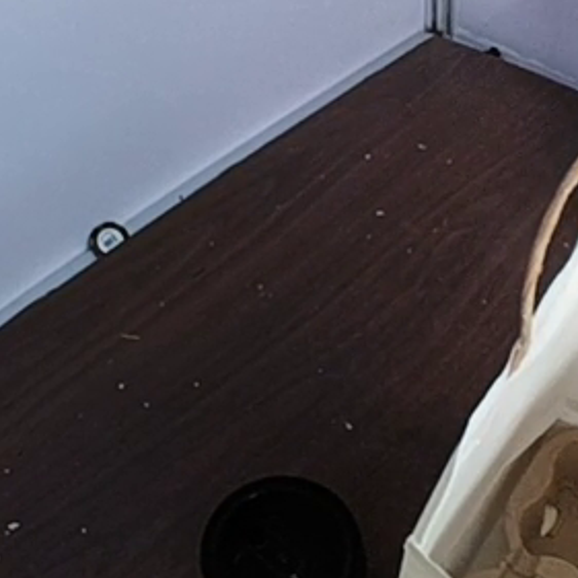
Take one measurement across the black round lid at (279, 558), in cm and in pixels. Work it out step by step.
True size ≈ 8.9 cm
Edge pixels: (202, 558), (363, 558)
Size in the image = 363 - 202 = 161 px
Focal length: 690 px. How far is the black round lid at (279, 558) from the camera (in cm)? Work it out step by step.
Distance from the camera = focal length * true size / size in the image = 690 * 8.9 / 161 = 38.1 cm
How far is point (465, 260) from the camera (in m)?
0.56
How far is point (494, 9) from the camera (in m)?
0.78
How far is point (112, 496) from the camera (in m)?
0.48
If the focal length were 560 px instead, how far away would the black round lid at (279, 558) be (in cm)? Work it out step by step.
Distance from the camera = focal length * true size / size in the image = 560 * 8.9 / 161 = 31.0 cm
